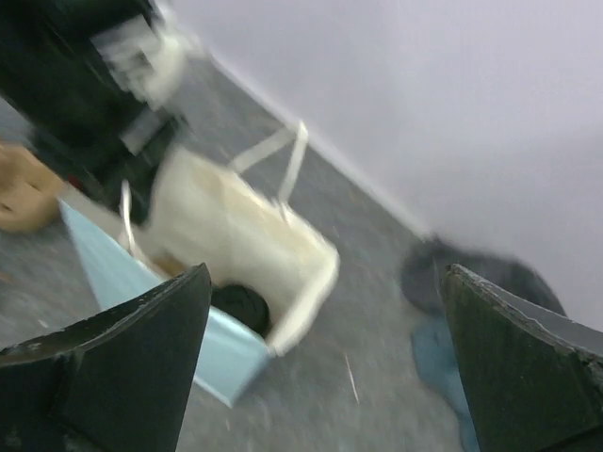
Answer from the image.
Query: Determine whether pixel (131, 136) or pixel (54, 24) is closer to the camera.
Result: Pixel (54, 24).
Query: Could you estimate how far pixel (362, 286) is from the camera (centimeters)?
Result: ~69.2 centimetres.
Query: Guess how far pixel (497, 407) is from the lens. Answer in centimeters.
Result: ~9.8 centimetres.
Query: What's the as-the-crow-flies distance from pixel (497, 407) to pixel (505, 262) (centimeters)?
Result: ~68.7 centimetres.
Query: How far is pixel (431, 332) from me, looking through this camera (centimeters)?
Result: ~66.3 centimetres.
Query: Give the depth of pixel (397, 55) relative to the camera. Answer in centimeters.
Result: ~64.3 centimetres.
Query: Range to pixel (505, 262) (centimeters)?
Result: ~70.6 centimetres.
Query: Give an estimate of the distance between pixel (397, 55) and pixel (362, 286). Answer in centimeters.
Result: ~38.5 centimetres.
